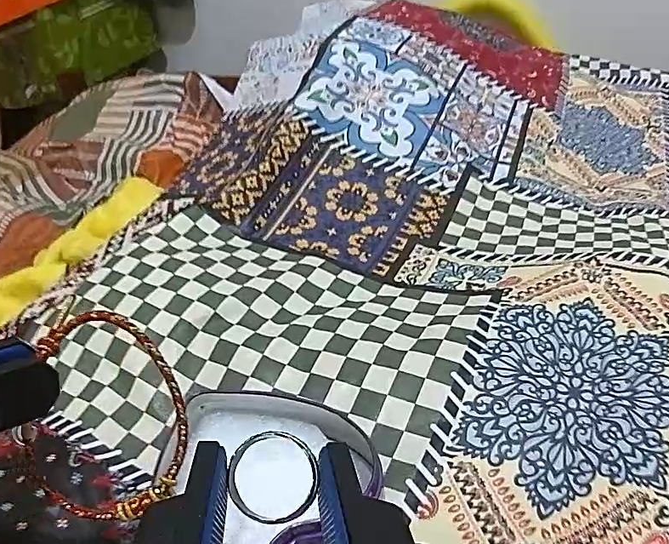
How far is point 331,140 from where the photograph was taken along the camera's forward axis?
0.45m

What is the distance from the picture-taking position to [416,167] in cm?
43.8

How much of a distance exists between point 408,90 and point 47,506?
44.6 cm

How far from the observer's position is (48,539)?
20.1cm

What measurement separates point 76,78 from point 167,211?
85.3 cm

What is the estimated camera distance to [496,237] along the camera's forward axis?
1.297ft

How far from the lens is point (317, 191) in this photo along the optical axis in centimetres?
42.2

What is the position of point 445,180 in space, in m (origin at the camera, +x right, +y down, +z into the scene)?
(0.095, -0.078, 0.436)

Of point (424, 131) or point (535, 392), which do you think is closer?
point (535, 392)

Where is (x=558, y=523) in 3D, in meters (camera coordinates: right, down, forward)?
(0.098, 0.101, 0.189)

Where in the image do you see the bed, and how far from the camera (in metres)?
(579, 364), 0.259 metres

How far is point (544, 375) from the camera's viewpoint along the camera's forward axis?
25.5 centimetres

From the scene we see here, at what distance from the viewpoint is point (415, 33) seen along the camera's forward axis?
540mm

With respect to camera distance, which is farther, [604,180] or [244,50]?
[244,50]

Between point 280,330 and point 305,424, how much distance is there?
8.1cm

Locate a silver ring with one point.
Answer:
[273,477]

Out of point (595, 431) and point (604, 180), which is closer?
point (595, 431)

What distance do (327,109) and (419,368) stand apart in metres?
0.28

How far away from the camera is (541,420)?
0.766 ft
